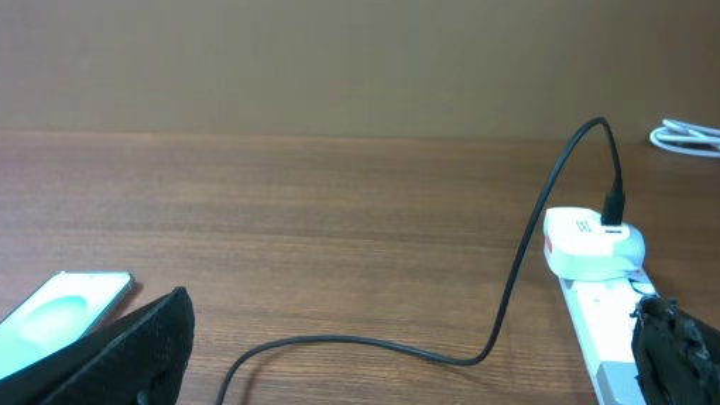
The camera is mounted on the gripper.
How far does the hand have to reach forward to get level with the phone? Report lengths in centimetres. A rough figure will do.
Around 19 cm forward.
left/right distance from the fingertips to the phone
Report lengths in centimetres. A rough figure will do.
It's 26 cm left.
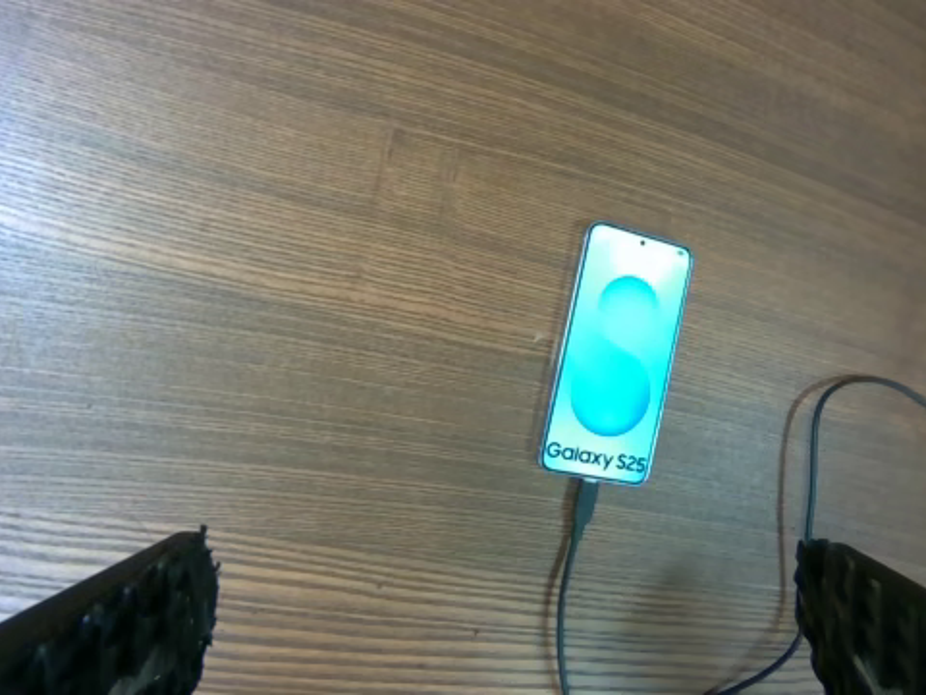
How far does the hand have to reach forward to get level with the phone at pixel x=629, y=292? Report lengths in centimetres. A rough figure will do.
Around 27 cm forward.
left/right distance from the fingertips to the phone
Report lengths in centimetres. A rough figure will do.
It's 7 cm right.
